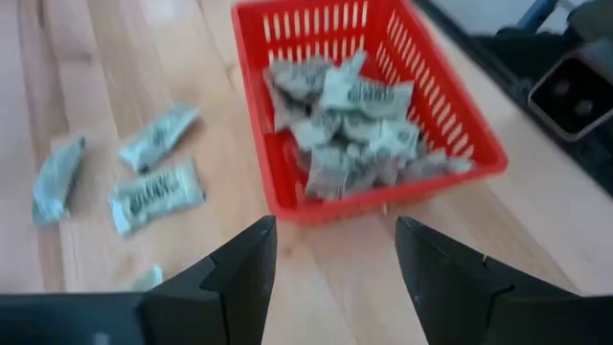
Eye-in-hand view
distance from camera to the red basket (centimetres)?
21.3 cm.

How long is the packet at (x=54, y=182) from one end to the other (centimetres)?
4.9 cm.

